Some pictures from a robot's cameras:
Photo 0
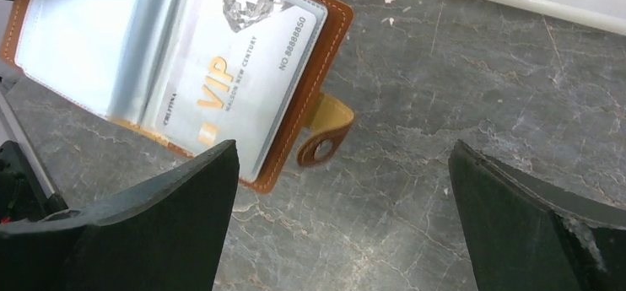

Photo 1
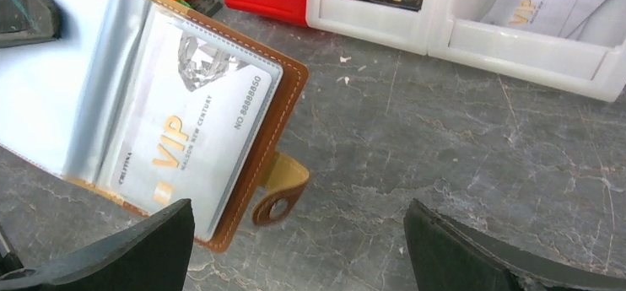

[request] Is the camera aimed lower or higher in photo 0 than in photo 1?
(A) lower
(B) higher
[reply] (A) lower
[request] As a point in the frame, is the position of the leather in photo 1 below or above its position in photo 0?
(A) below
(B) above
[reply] (A) below
